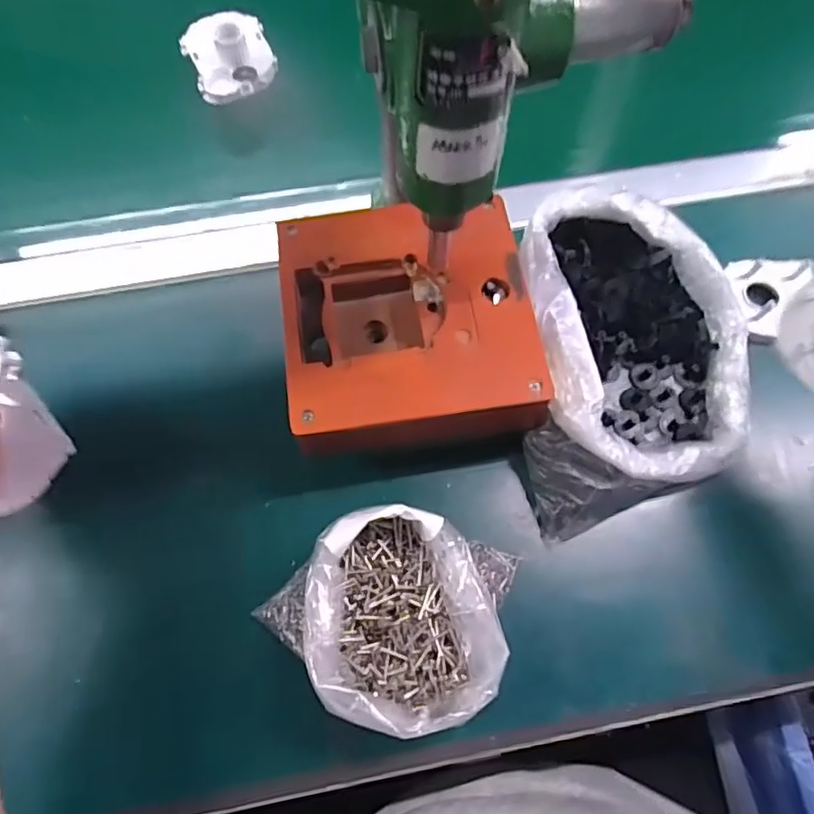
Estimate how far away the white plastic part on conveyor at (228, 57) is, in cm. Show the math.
Opposite edges: (211, 14), (246, 97)
Real size ≈ 7.6 cm
Size in the image = √((246 - 211)² + (97 - 14)²) = 90 px
Focal length ≈ 570 px
Depth = focal length · real size / size in the image = 570 · 7.6 / 90 = 48.1 cm
